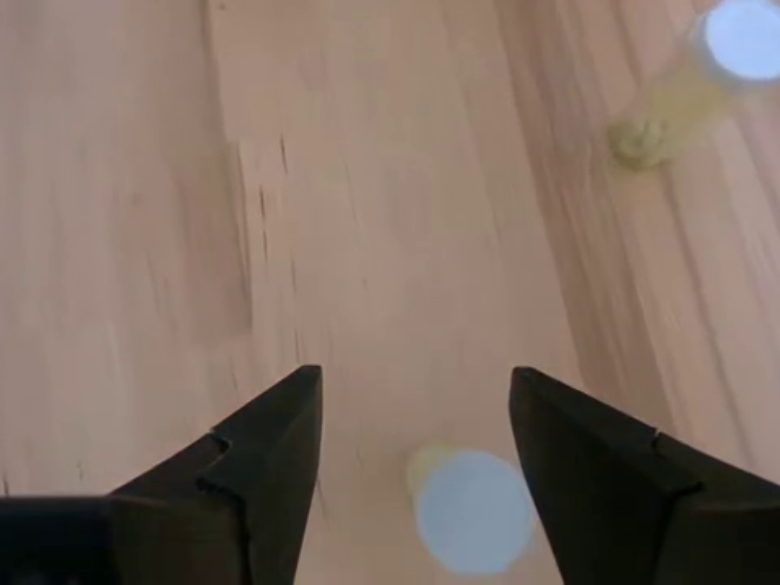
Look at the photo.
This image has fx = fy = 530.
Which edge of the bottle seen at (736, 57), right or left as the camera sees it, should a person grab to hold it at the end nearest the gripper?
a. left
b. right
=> a
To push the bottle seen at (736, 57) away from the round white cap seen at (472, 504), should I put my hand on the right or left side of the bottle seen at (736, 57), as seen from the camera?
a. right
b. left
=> b
